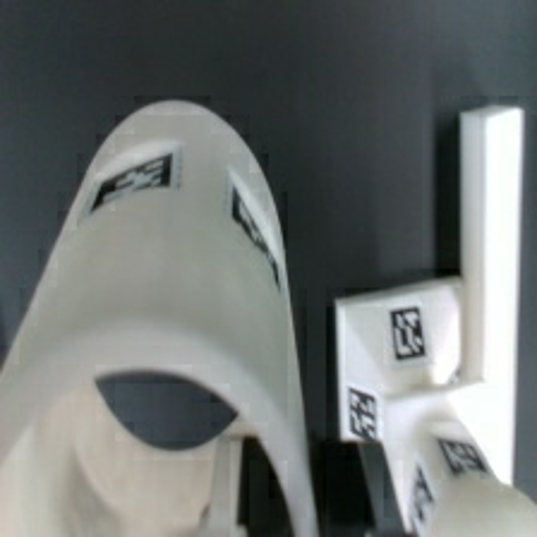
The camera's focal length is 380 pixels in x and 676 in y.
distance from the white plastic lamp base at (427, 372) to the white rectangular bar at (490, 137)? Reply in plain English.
Roughly 8.9 centimeters.
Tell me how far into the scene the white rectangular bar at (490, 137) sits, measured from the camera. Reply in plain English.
It's 22.4 centimeters away.
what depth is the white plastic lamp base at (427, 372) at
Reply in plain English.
Looks like 24.8 centimeters.
